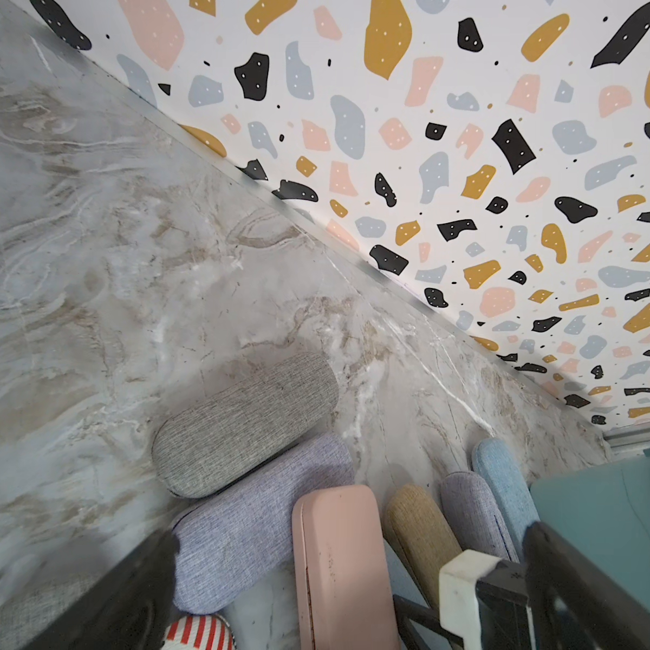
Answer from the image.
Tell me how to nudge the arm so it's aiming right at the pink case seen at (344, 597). left by 0.2 centimeters, down by 16.3 centimeters
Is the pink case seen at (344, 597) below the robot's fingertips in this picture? yes
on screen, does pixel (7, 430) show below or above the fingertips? above
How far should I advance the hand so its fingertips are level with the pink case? about 8.1 centimeters
